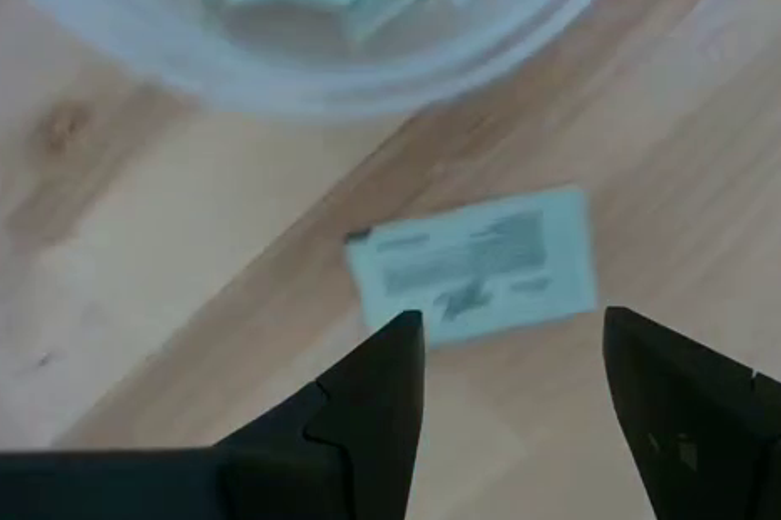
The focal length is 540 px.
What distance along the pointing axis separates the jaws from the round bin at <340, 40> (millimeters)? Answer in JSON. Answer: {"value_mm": 40}
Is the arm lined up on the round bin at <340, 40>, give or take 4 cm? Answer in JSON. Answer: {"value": false}
